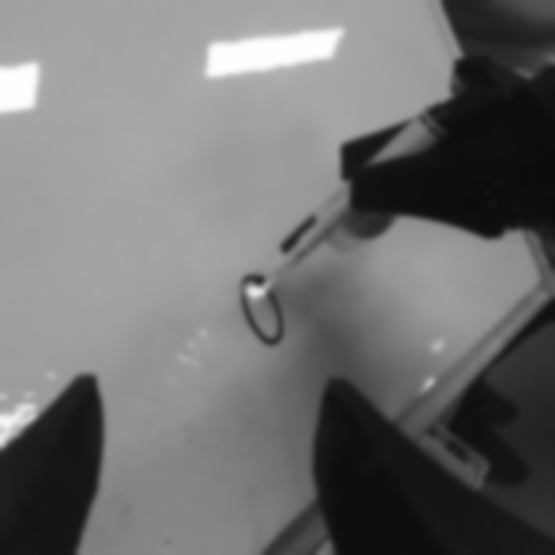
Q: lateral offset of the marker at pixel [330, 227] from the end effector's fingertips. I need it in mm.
right 63

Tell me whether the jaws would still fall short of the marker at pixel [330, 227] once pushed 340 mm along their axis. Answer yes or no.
no

